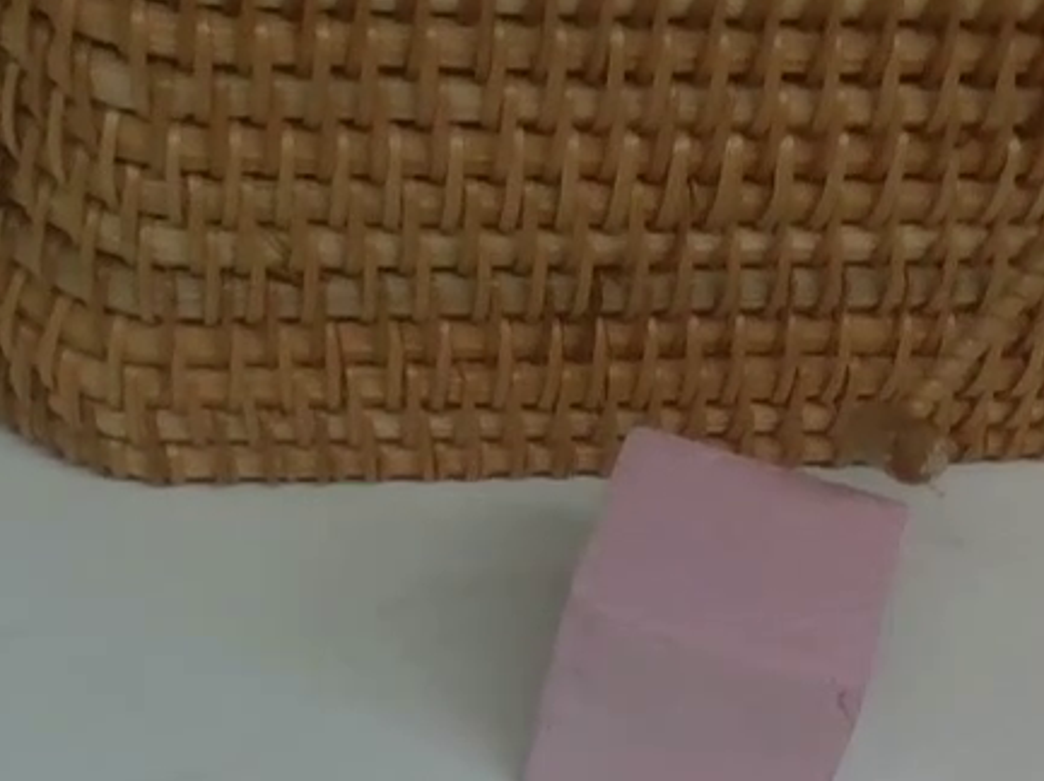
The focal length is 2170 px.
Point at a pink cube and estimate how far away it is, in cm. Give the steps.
Location: (714, 656)
Endpoints: (568, 607), (861, 696)
Size in pixels = √((861 - 568)² + (696 - 607)²) = 306 px
Physical size ≈ 3.4 cm
Depth = focal length · physical size / size in pixels = 2170 · 3.4 / 306 = 24.1 cm
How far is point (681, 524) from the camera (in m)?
0.254
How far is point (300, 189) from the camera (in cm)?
26.7
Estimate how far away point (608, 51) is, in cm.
25.9
